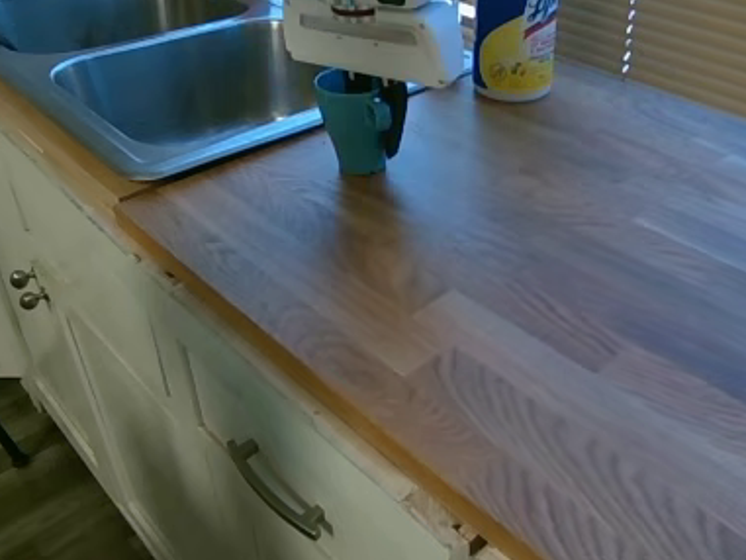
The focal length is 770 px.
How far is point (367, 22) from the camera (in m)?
0.723
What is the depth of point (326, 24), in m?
0.754
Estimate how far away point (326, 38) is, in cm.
76.0
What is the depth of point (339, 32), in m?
0.746
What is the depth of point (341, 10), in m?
0.715
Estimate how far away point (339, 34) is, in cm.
74.7
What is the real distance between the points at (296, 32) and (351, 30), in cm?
7.2
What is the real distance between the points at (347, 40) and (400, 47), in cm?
6.4
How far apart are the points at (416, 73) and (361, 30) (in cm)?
7.0
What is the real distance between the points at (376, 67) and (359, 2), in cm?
7.4
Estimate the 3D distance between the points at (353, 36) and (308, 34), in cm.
5.9
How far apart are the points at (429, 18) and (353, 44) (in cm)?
10.4
